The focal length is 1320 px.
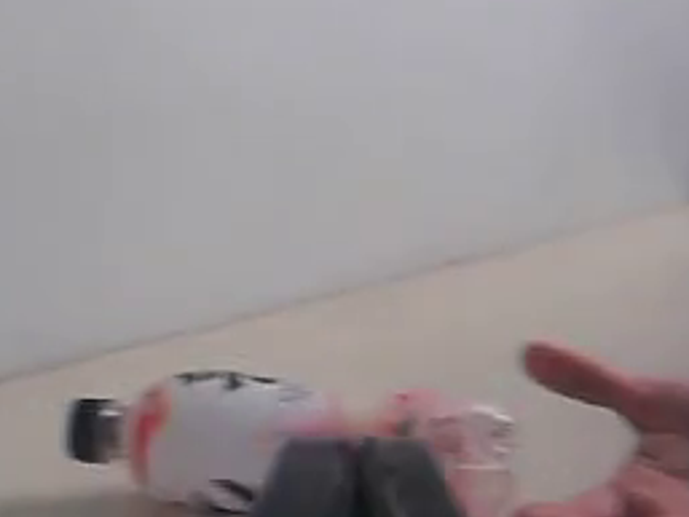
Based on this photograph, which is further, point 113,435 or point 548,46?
point 548,46

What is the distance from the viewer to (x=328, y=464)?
110 mm

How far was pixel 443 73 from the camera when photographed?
921 mm

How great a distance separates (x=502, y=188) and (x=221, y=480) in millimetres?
459

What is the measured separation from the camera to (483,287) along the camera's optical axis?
0.944m

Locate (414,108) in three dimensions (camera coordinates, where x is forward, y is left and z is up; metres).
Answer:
(0.912, -0.049, 0.105)

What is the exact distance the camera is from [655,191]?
3.671ft

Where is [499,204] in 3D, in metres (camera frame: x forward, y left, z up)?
(0.998, -0.118, 0.041)

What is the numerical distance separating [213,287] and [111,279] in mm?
76

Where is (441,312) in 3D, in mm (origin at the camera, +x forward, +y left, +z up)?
(895, -65, -36)

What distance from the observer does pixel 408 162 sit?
3.030ft

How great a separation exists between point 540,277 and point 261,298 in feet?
0.728

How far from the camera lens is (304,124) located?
33.66 inches

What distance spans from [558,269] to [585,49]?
0.172 metres

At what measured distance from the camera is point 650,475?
1.626 ft

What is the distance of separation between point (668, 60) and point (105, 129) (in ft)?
1.718

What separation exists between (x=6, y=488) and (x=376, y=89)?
37.4 cm

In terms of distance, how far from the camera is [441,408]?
60.1 cm

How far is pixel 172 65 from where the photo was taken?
778mm
